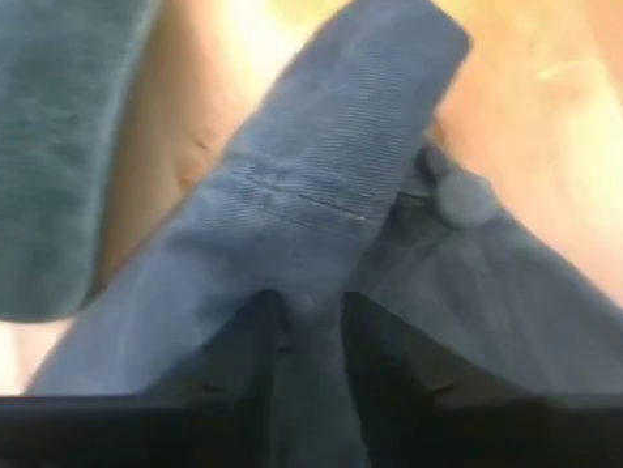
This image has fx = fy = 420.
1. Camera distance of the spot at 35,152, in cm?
about 13.3 cm
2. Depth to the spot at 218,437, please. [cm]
about 3.8 cm
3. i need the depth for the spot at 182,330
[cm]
about 10.3 cm
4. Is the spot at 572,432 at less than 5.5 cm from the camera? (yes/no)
yes
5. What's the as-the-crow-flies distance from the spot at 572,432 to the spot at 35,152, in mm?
about 155 mm
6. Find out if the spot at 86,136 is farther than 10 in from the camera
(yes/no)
no
